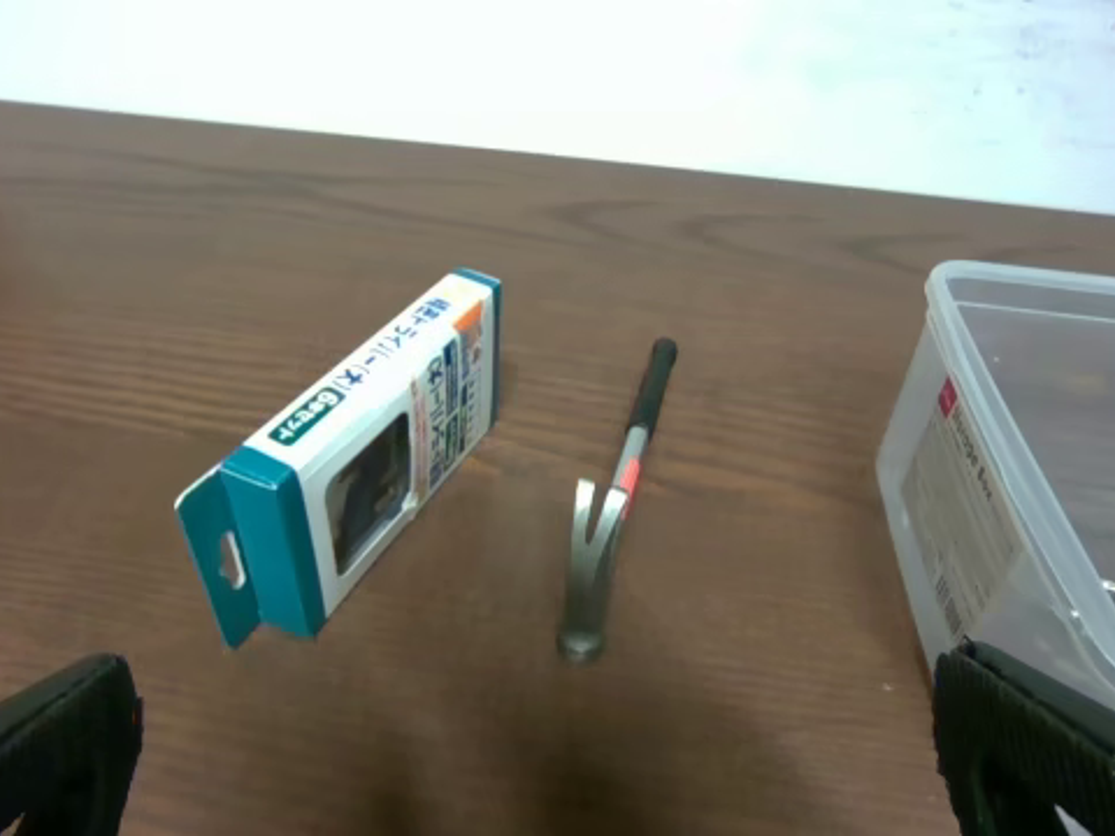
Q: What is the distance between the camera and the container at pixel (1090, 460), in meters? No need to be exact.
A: The depth is 0.33 m.
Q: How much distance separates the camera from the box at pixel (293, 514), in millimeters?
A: Roughly 224 mm.
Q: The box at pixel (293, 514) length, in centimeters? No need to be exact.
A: I make the box at pixel (293, 514) about 14 cm.
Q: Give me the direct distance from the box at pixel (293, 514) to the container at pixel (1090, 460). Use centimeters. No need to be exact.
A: Best guess: 33 cm.
